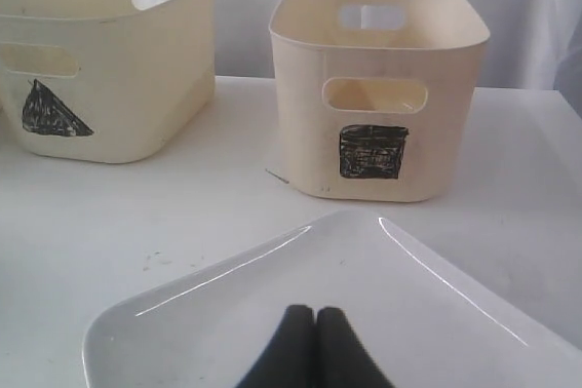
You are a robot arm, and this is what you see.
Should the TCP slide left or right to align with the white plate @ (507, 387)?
right
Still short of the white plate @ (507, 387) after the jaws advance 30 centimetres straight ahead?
nope
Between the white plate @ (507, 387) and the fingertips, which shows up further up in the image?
the fingertips
